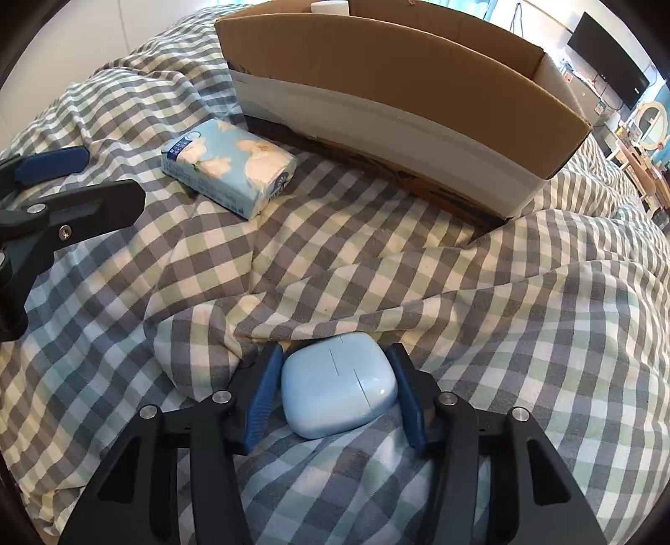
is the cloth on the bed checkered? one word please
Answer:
yes
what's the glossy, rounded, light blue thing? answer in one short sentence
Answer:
it looks like a small plastic case, maybe for earbuds.
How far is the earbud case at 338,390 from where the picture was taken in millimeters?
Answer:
About 88 mm.
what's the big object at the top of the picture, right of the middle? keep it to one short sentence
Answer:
it's an open cardboard box.
